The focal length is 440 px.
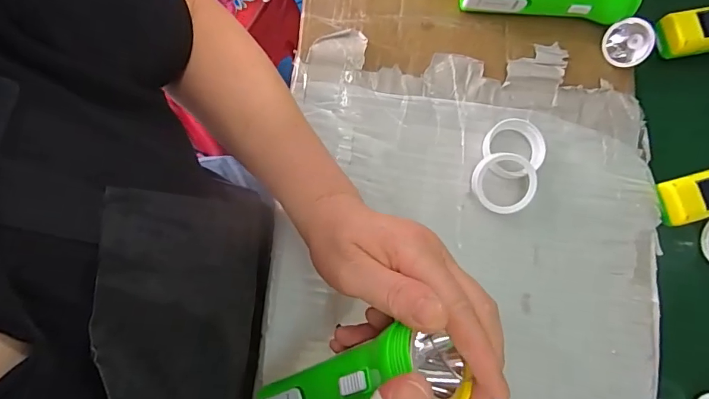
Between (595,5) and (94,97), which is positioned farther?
(595,5)

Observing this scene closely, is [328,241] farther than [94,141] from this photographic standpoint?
Yes

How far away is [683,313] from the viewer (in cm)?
42.3

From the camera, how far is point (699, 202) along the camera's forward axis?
374 mm

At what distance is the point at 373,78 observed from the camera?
0.404 metres

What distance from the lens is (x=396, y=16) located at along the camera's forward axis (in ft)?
1.377

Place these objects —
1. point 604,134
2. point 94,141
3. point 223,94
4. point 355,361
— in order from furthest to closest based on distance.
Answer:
point 604,134 > point 223,94 > point 355,361 > point 94,141

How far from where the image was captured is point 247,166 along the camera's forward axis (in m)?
0.312

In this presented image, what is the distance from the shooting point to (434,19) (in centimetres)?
42.5

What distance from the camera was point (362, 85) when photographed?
401 millimetres

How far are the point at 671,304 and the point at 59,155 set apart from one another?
1.685 ft

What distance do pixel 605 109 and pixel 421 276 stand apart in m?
0.301

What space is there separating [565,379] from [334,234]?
9.82 inches

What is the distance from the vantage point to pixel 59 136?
0.184m

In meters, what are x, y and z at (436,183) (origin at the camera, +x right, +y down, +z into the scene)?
(0.073, -0.015, 0.390)

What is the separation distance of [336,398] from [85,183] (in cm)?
17.4

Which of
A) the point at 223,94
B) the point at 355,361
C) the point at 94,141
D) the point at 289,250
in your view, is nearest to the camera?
the point at 94,141

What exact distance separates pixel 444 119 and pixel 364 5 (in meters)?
0.135

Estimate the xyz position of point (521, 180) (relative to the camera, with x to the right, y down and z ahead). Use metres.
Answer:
(0.151, -0.017, 0.394)

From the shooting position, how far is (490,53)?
415mm

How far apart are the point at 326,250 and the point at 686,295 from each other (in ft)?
1.261

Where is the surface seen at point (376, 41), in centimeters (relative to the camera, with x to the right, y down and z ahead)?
(2.1, -14.8, 41.0)
